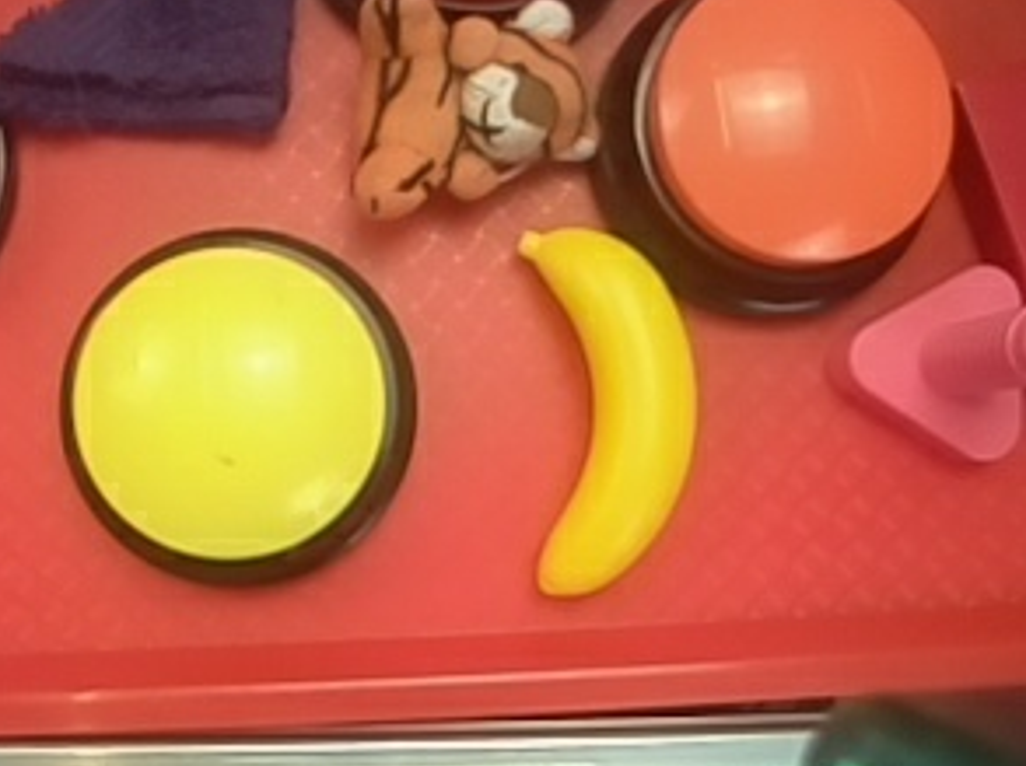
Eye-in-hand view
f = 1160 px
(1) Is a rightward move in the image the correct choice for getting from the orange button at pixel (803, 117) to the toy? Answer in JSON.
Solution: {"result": "no"}
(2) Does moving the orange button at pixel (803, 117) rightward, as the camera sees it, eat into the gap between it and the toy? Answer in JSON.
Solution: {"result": "no"}
